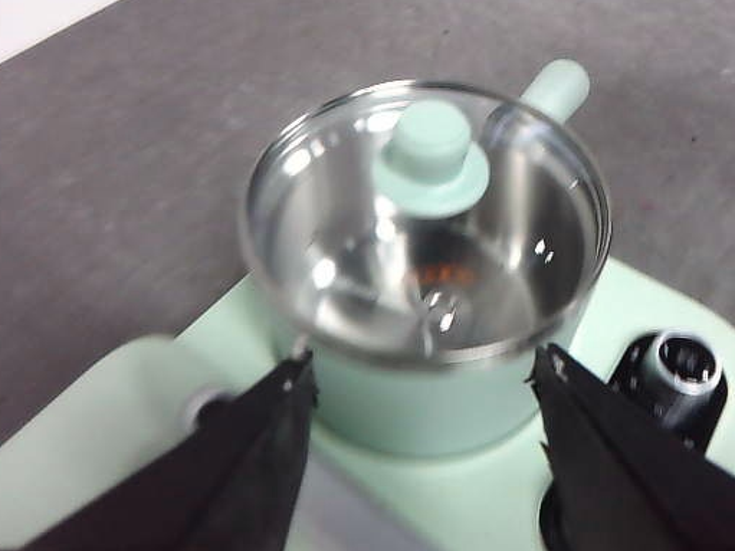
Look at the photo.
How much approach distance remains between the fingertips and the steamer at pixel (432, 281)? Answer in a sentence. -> The approach-axis offset between the TCP and the steamer at pixel (432, 281) is 16.8 cm.
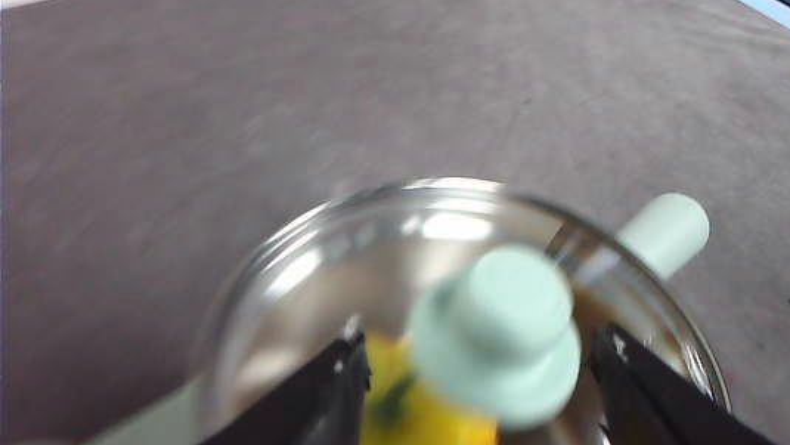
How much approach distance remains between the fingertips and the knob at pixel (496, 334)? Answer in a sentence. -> The approach-axis offset between the TCP and the knob at pixel (496, 334) is 4.1 cm.
